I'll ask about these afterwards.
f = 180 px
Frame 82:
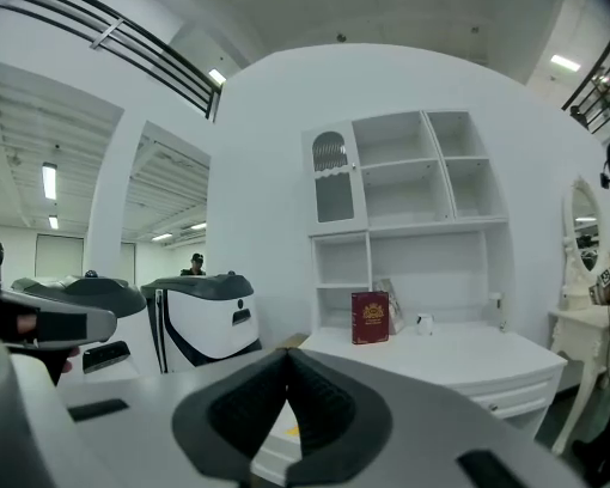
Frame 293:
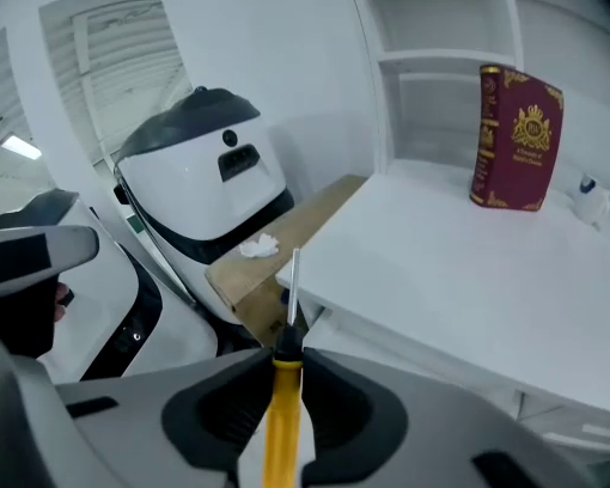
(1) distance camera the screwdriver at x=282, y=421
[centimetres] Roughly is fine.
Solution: From the look of it, the screwdriver at x=282, y=421 is 8 cm from the camera.
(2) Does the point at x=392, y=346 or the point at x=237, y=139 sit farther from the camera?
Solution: Out of the point at x=392, y=346 and the point at x=237, y=139, the one further from the camera is the point at x=237, y=139.
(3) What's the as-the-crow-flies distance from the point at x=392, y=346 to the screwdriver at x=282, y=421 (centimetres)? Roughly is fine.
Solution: The vector from the point at x=392, y=346 to the screwdriver at x=282, y=421 has a length of 25 cm.
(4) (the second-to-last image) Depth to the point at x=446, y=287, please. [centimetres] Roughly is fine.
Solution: From the look of it, the point at x=446, y=287 is 88 cm from the camera.
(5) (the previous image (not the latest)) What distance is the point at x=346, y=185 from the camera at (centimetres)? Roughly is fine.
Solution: The point at x=346, y=185 is at a depth of 90 cm.
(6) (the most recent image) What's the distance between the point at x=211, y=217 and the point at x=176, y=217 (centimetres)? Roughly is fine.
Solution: distance from the point at x=211, y=217 to the point at x=176, y=217 is roughly 11 cm
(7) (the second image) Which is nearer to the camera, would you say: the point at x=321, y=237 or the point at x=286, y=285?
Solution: Between the point at x=321, y=237 and the point at x=286, y=285, the one more in the foreground is the point at x=286, y=285.
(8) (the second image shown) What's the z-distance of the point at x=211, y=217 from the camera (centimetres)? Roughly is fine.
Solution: The distance from the camera to the point at x=211, y=217 is 49 cm.
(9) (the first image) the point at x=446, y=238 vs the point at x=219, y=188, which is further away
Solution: Looking at the point at x=446, y=238 and the point at x=219, y=188, the one further back is the point at x=219, y=188.
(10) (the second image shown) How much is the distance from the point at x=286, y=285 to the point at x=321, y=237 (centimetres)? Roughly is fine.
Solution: The point at x=286, y=285 and the point at x=321, y=237 are 9 cm apart.
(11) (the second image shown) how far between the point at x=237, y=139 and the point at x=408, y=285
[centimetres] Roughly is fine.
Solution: A string stretched from the point at x=237, y=139 to the point at x=408, y=285 would measure 59 cm.
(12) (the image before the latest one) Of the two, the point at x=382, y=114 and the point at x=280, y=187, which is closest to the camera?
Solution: Of the point at x=382, y=114 and the point at x=280, y=187, nearest the camera position is the point at x=382, y=114.
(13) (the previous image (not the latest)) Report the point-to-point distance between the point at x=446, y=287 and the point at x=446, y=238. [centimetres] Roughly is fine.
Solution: The 3D distance between the point at x=446, y=287 and the point at x=446, y=238 comes to 28 cm.
